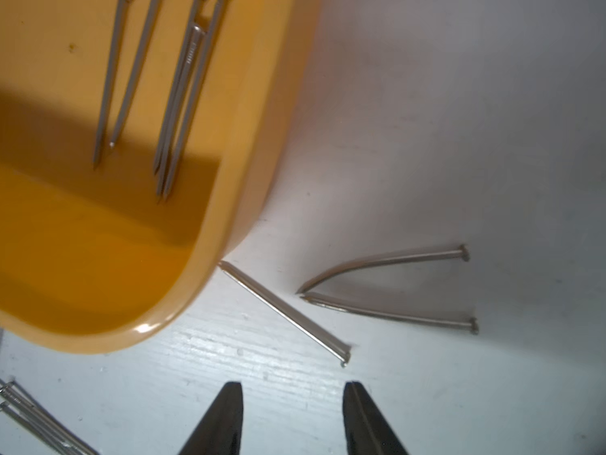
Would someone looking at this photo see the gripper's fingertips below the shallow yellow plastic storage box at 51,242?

yes

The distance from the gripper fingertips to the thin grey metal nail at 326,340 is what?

40 millimeters

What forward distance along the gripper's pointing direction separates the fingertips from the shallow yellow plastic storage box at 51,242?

35 millimeters

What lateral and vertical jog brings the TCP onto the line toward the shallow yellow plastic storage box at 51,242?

left by 98 millimeters and up by 38 millimeters

